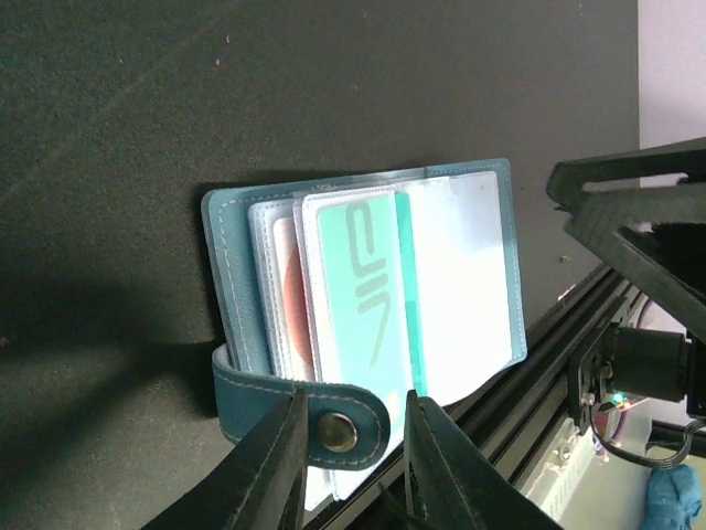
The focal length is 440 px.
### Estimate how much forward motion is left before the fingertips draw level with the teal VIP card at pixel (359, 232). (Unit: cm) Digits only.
5.7

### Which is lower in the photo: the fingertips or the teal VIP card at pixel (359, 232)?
the fingertips

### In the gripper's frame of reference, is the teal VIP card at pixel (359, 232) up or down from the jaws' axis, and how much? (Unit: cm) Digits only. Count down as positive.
-2.2

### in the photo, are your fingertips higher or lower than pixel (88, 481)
higher

